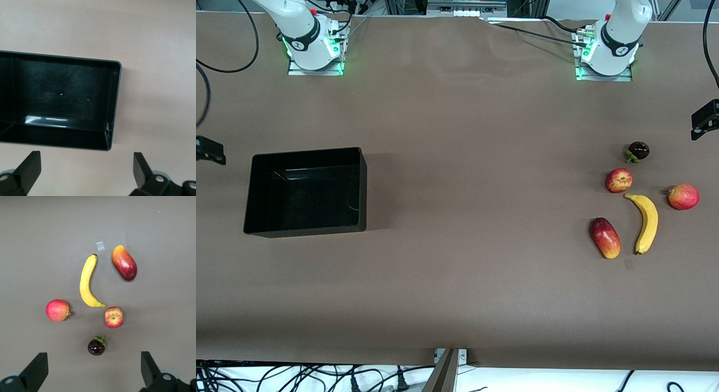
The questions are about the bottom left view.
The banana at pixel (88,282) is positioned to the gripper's left.
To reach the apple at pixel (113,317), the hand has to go right.
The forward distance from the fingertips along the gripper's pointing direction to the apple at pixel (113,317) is 36 centimeters.
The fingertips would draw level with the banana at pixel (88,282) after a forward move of 39 centimeters.
